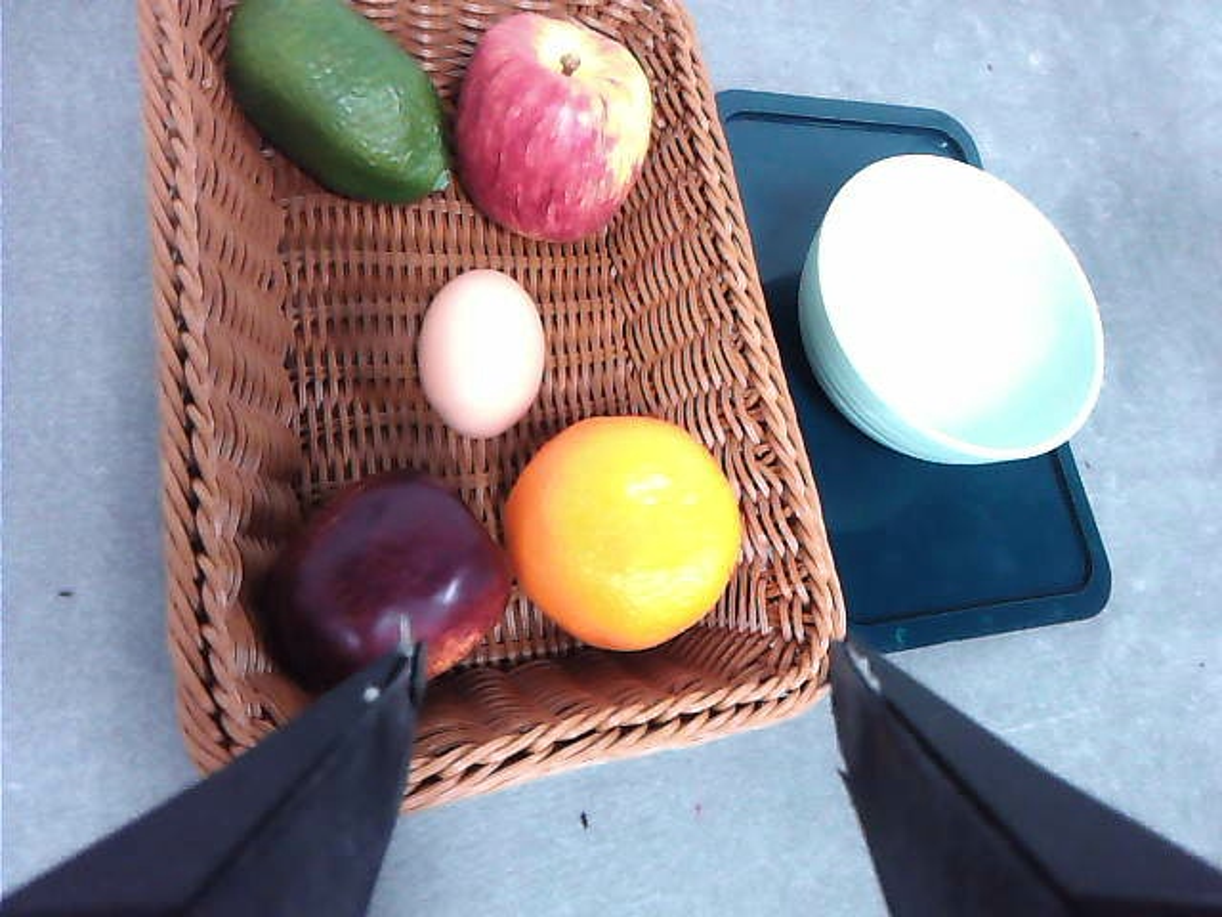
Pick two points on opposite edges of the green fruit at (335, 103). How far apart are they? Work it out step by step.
Real span ≈ 5.4 cm
Edges: (291, 156), (391, 38)
Span in pixels = √((391 - 291)² + (156 - 38)²) = 155 px
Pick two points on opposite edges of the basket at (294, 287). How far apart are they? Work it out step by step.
Real span ≈ 19.6 cm
Edges: (163, 409), (783, 380)
Span in pixels = √((783 - 163)² + (409 - 380)²) = 621 px
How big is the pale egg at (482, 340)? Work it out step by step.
Real span ≈ 5.9 cm
Edges: (482, 270), (482, 436)
Span in pixels = 436 - 270 = 166 px
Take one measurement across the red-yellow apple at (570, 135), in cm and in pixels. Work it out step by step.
Real span ≈ 6.7 cm
Edges: (460, 99), (643, 160)
Span in pixels = √((643 - 460)² + (160 - 99)²) = 193 px
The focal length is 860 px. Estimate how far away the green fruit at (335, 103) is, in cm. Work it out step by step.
Distance from the camera = focal length × real span / span in pixels = 860 × 5.4 / 155 = 30.0 cm
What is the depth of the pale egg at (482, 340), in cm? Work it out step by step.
Distance from the camera = focal length × real span / span in pixels = 860 × 5.9 / 166 = 30.6 cm
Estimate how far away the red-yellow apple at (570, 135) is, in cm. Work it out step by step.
Distance from the camera = focal length × real span / span in pixels = 860 × 6.7 / 193 = 29.9 cm
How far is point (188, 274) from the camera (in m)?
0.25
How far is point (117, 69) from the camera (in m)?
0.33
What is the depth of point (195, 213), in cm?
25.8
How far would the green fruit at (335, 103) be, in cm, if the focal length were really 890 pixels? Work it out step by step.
Distance from the camera = focal length × real span / span in pixels = 890 × 5.4 / 155 = 31.0 cm
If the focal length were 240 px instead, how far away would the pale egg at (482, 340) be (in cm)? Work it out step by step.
Distance from the camera = focal length × real span / span in pixels = 240 × 5.9 / 166 = 8.5 cm
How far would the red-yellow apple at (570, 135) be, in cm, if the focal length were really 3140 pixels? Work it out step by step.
Distance from the camera = focal length × real span / span in pixels = 3140 × 6.7 / 193 = 109.0 cm
